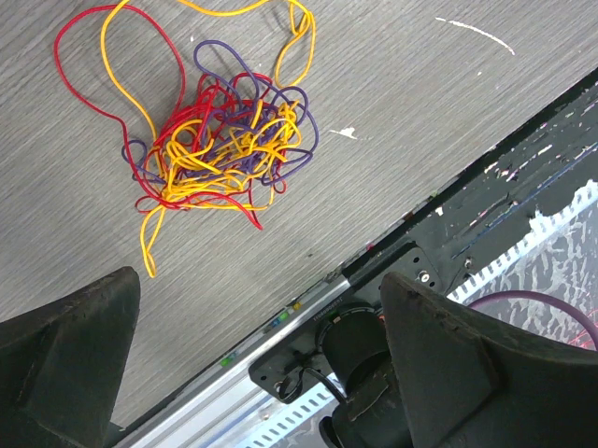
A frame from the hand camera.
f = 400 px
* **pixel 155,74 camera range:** 24 centimetres
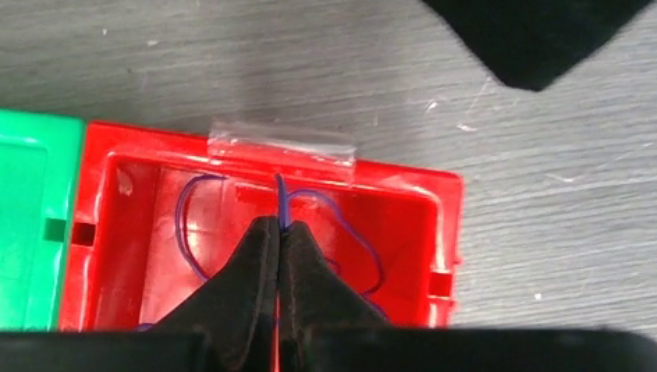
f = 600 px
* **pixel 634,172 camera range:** 28 centimetres
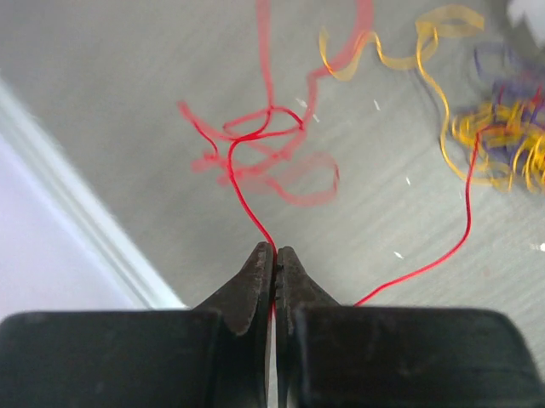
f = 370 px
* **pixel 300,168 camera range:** 36 centimetres
